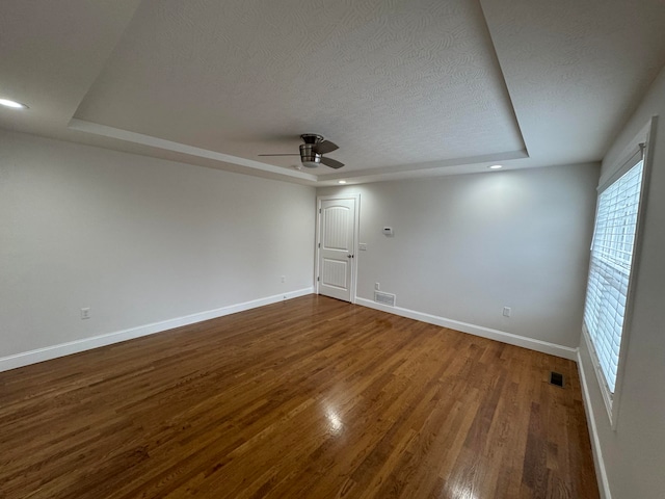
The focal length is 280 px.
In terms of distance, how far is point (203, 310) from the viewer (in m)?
4.17

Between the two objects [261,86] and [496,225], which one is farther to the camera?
[496,225]

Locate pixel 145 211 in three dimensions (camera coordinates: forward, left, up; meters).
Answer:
(3.50, 2.37, 0.48)

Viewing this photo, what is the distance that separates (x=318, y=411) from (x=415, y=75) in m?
2.47

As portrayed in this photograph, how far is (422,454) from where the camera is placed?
6.02ft

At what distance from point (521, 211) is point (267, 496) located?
3838 millimetres

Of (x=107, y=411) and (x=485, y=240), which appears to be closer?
(x=107, y=411)

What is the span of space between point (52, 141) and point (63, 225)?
33.3 inches

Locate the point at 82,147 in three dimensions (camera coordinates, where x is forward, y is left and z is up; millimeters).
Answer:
(2990, 2707, 1109)

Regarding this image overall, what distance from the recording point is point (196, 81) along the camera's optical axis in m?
1.74

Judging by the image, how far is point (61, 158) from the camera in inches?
113

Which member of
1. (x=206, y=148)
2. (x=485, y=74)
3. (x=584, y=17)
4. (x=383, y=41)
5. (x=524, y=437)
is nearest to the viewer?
(x=584, y=17)

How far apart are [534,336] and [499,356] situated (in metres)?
0.60

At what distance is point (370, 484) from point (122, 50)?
9.01 feet

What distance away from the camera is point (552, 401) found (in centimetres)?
244

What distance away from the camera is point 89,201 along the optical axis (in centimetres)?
308

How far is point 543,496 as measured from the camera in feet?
5.16

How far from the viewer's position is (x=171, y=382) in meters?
2.58

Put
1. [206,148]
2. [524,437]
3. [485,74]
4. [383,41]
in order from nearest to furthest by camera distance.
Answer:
1. [383,41]
2. [485,74]
3. [524,437]
4. [206,148]

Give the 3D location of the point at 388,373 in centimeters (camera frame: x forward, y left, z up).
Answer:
(283, -57, -127)

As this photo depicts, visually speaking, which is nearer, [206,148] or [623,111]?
[623,111]

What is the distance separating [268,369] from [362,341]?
1288 mm

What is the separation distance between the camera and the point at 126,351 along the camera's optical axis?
3.13 meters
